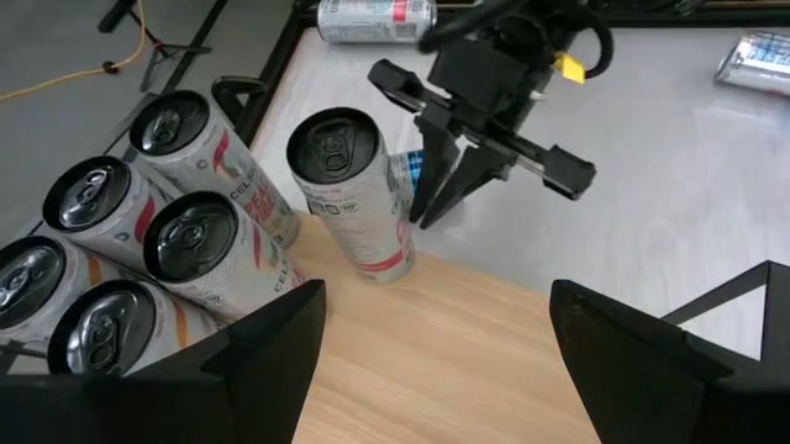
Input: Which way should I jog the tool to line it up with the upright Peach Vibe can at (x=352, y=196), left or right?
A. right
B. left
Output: B
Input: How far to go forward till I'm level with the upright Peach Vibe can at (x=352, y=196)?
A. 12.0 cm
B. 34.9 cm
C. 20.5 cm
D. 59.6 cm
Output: A
